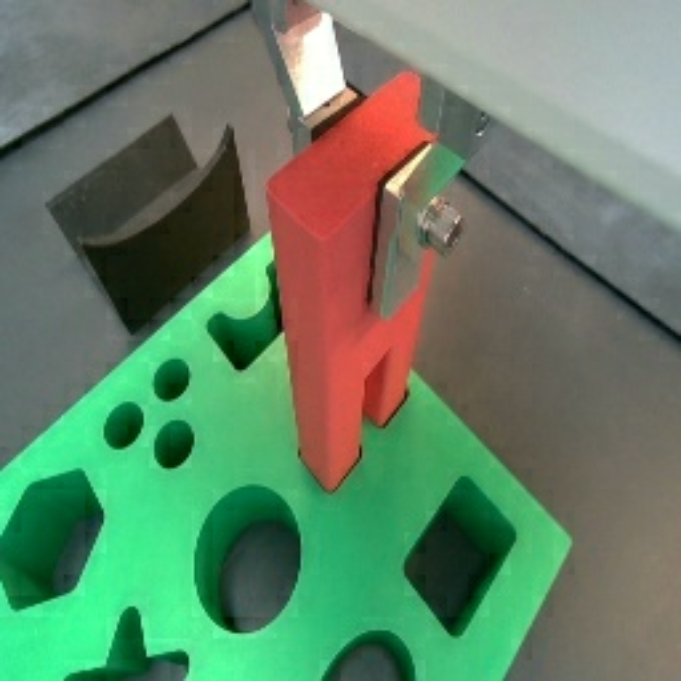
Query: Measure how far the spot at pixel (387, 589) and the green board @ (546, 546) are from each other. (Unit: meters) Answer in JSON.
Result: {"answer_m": 0.082}
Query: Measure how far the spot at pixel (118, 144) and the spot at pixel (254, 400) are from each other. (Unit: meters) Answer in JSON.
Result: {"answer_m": 0.296}
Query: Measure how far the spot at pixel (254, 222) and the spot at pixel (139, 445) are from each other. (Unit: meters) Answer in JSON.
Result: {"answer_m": 0.190}
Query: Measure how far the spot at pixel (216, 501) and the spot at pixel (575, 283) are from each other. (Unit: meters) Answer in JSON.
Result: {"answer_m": 0.305}
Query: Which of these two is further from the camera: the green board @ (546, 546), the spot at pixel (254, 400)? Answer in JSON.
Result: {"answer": "spot at pixel (254, 400)"}
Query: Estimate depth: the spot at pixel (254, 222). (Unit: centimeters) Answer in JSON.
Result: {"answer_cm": 36.8}
